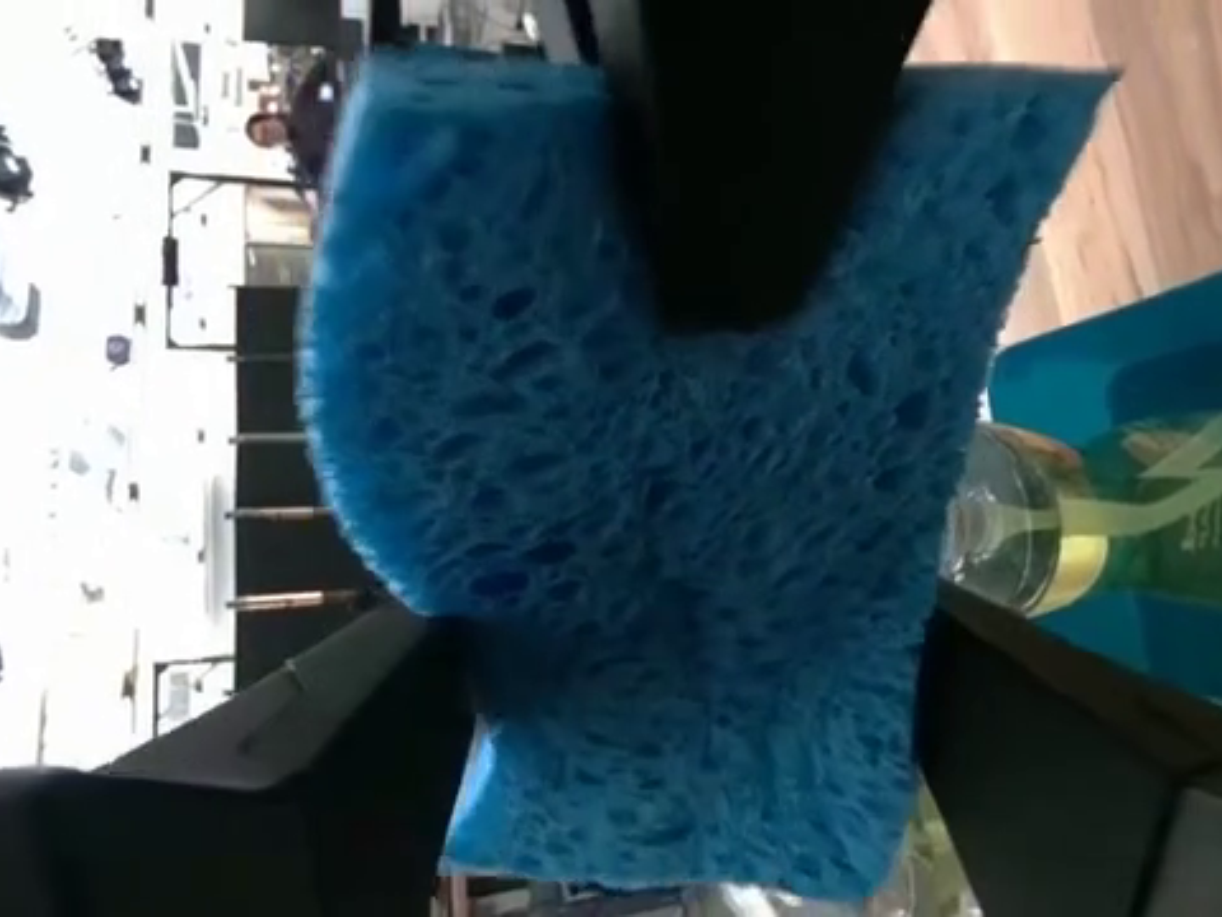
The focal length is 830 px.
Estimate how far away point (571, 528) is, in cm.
8.2
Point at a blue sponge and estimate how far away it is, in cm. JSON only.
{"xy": [637, 495], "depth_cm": 8.1}
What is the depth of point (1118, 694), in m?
0.072
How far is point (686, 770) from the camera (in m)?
0.099
